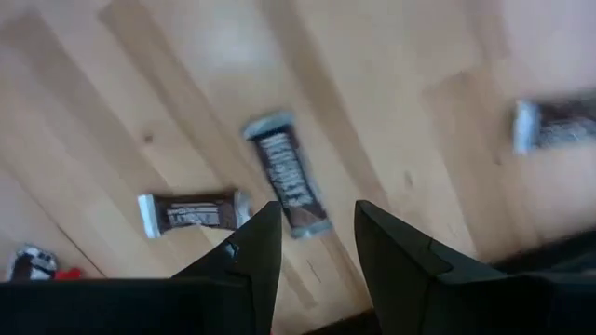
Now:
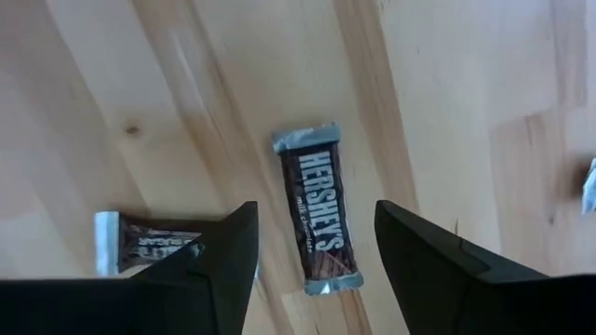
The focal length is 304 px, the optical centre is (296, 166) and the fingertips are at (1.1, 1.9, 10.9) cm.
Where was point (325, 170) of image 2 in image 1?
[284, 146]
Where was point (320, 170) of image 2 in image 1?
[280, 147]
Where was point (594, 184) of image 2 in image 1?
[528, 124]
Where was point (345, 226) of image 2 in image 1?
[309, 186]
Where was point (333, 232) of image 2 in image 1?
[300, 191]
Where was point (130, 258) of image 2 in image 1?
[165, 223]
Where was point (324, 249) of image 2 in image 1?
[295, 205]
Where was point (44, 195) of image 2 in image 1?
[104, 189]
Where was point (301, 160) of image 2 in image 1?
[264, 142]
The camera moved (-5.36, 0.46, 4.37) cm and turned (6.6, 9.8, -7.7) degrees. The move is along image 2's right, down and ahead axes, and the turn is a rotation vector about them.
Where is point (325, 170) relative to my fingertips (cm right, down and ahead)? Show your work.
In image 1: (284, 146)
Lens distortion: small
With the camera's turn undone = (284, 146) rotated by (-6.6, -9.8, 7.7) degrees = (232, 176)
Parallax in x = 232 - 325 = -93 px
Pixels from centre = 232 - 296 = -64 px
Depth = (focal length * move right - pixels from centre * move ahead) / parallax = (304 * (-5.36) - (-64) * 4.37) / (-93) = (-1629.44 - (-279.68)) / (-93) = -1349.76 / (-93) = 14.5 cm
Right of the camera = (x - centre x) * depth / focal length = (325 - 296) * 14.5 / 304 = 1.4 cm
Down from the camera = (y - centre y) * depth / focal length = (170 - 166) * 14.5 / 304 = 0.2 cm
From the fingertips = (right, down, depth) - fingertips = (1.4, 0.2, 14.5) - (1.1, 1.9, 10.9) = (0.3, -1.7, 3.6) cm
If I closed now, would that point be between the fingertips? no
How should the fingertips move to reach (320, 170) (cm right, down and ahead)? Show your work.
In image 1: (280, 147)
Lens distortion: small
With the camera's turn undone = (280, 147) rotated by (-6.6, -9.8, 7.7) degrees = (227, 176)
Parallax in x = 227 - 320 = -93 px
Pixels from centre = 227 - 296 = -69 px
Depth = (focal length * move right - pixels from centre * move ahead) / parallax = (304 * (-5.36) - (-69) * 4.37) / (-93) = (-1629.44 - (-301.53)) / (-93) = -1327.91 / (-93) = 14.3 cm
Right of the camera = (x - centre x) * depth / focal length = (320 - 296) * 14.3 / 304 = 1.1 cm
Down from the camera = (y - centre y) * depth / focal length = (170 - 166) * 14.3 / 304 = 0.2 cm
From the fingertips = (right, down, depth) - fingertips = (1.1, 0.2, 14.3) - (1.1, 1.9, 10.9) = (0.0, -1.7, 3.4) cm
If I closed now, would that point be between the fingertips? no
